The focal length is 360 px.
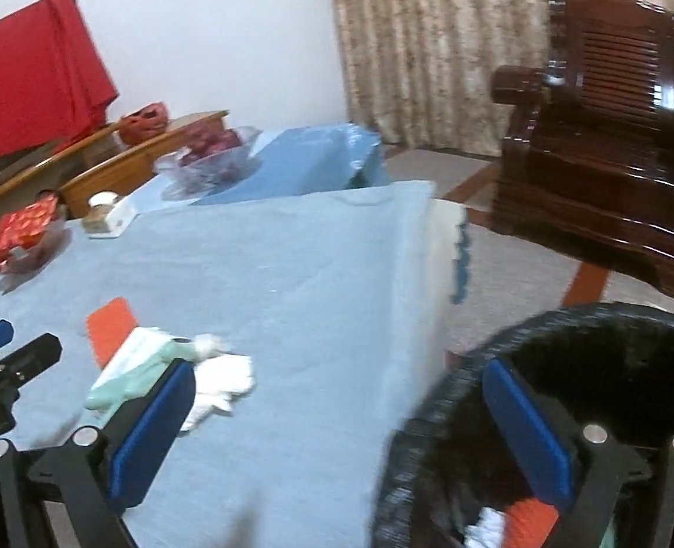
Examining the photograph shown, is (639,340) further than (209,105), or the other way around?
(209,105)

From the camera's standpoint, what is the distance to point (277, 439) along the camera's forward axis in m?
0.25

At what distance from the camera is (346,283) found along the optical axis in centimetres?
38.5

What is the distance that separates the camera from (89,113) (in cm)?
105.6

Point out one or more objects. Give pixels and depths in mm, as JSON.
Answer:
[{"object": "bin", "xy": [602, 385], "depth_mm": 247}, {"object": "bench", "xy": [310, 267], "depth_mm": 423}]

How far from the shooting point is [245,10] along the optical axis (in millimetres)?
1657

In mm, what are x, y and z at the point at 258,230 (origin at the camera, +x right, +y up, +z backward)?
(-114, 62, -513)

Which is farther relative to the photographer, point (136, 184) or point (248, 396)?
point (136, 184)

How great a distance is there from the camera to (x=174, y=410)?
9.2 centimetres

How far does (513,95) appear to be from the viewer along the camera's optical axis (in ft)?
3.27

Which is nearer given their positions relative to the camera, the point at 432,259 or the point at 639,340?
the point at 639,340

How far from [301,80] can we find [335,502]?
7.973 feet

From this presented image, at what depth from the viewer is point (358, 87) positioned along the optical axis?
93.28 inches

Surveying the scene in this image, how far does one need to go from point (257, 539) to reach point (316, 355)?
0.548 ft

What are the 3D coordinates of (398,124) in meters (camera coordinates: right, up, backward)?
(0.426, 1.026, -2.301)

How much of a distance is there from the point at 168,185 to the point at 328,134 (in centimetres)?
46.8

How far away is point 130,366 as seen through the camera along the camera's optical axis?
290mm

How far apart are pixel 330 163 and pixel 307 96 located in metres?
1.65
